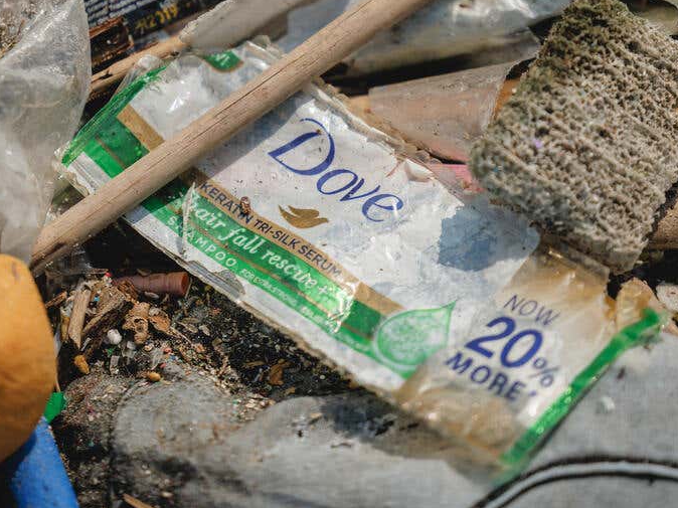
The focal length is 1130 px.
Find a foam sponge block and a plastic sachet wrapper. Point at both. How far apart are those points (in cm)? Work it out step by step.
Foam sponge block: pixel (598, 129), depth ≈ 22.8 cm
Plastic sachet wrapper: pixel (367, 255), depth ≈ 24.2 cm
Gap across the image ≈ 5.3 cm
Depth gap = 24.2 - 22.8 = 1.4 cm
Straight-line distance = sqrt(gap across the image^2 + depth gap^2) = sqrt(5.3^2 + 1.4^2) = 5.5 cm
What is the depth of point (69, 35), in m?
0.250
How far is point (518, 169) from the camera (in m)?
0.224
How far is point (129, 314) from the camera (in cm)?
25.0
